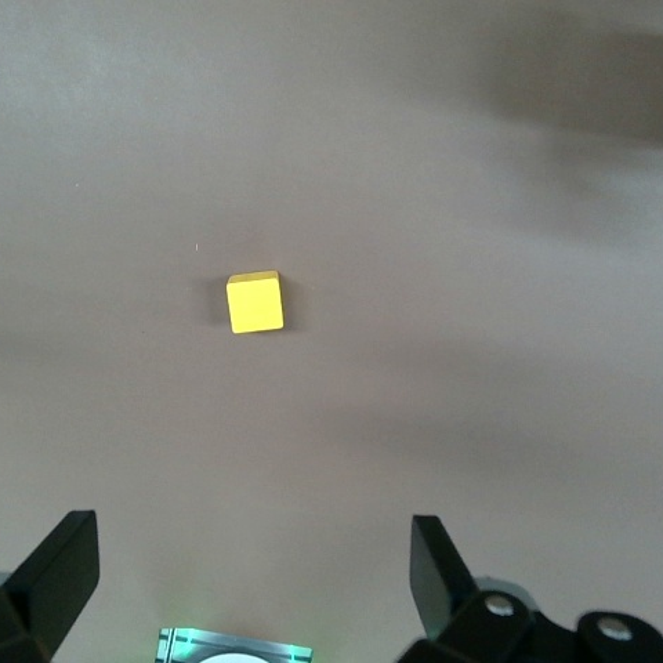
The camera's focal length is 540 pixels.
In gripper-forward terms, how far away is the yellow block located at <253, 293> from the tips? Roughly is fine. 14 in
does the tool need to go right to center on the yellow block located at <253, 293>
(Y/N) N
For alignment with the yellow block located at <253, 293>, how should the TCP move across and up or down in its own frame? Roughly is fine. left 1 in, up 2 in
